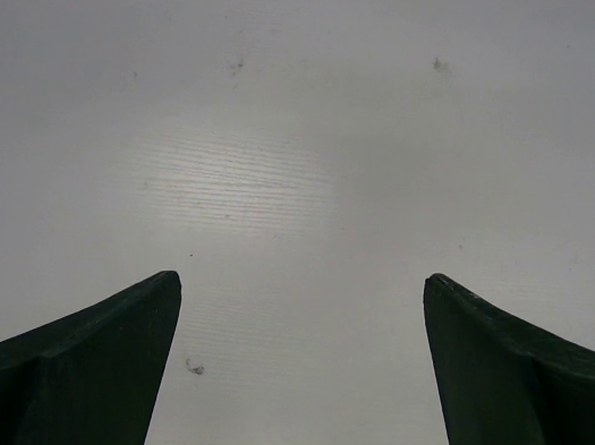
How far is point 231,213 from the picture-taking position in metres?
0.387

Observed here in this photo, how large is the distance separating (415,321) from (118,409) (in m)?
0.309

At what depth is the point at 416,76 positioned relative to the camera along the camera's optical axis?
424 millimetres

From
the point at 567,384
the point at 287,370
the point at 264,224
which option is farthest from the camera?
the point at 264,224

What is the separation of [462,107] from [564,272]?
18.0cm

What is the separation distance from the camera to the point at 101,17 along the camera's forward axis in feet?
1.378

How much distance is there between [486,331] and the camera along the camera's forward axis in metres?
0.092

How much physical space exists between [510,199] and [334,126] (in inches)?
6.96

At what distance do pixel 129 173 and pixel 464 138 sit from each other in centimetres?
30.6

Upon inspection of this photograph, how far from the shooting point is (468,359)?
0.336ft

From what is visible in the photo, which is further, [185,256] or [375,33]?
[375,33]

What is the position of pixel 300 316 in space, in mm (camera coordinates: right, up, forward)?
(3, -79, 372)

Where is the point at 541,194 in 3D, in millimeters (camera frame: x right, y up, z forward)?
(229, 27, 405)

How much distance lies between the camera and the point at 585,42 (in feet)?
1.452

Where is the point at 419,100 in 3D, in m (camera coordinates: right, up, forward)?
(0.117, 0.117, 0.419)

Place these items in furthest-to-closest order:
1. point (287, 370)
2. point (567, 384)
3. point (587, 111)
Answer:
point (587, 111) > point (287, 370) > point (567, 384)

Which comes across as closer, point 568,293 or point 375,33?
point 568,293

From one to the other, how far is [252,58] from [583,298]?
1.233 ft

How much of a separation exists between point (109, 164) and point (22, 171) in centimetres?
7.3

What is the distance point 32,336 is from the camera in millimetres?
92

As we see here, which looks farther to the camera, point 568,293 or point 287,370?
point 568,293

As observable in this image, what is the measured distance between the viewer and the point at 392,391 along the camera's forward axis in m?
0.362

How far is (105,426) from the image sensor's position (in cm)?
9.9
